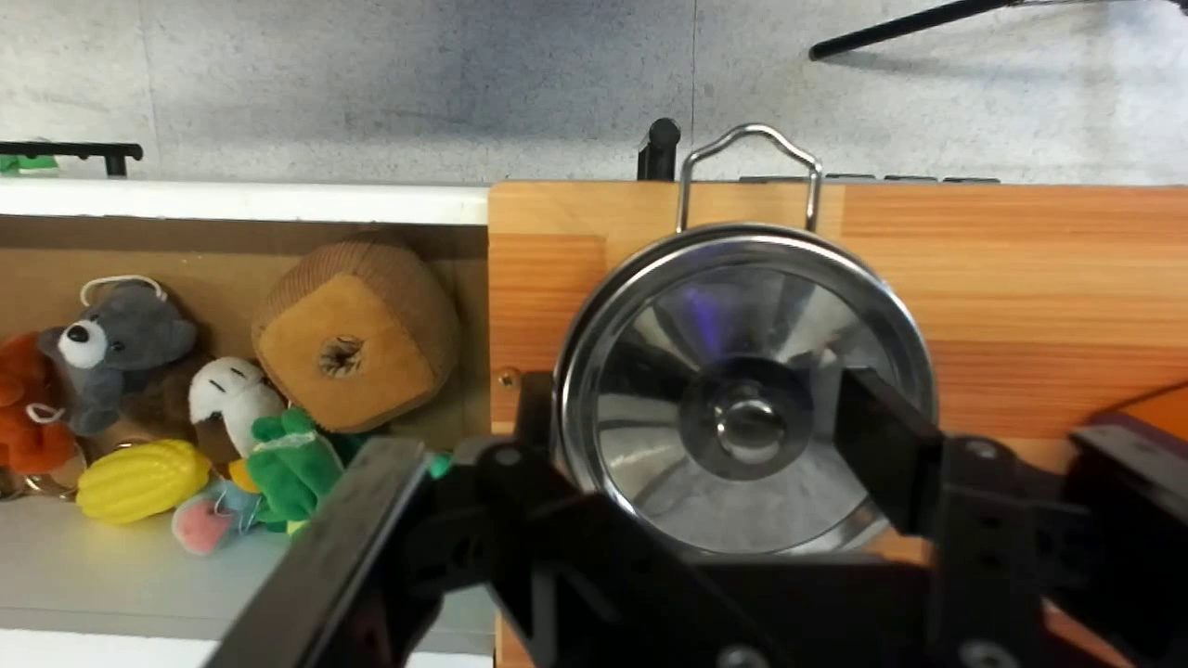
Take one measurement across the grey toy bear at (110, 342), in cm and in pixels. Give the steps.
Physical size: about 4.0 cm
Edge pixels: (88, 307), (140, 389)
Size in pixels = sqrt((140 - 88)^2 + (389 - 307)^2) = 97 px
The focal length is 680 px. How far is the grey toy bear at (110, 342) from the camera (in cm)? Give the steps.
Depth = focal length * physical size / size in pixels = 680 * 4.0 / 97 = 28.0 cm
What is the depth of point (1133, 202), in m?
0.202
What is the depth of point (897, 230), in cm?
20.8
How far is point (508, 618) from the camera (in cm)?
11.4
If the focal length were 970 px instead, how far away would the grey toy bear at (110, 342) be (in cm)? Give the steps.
Depth = focal length * physical size / size in pixels = 970 * 4.0 / 97 = 40.0 cm
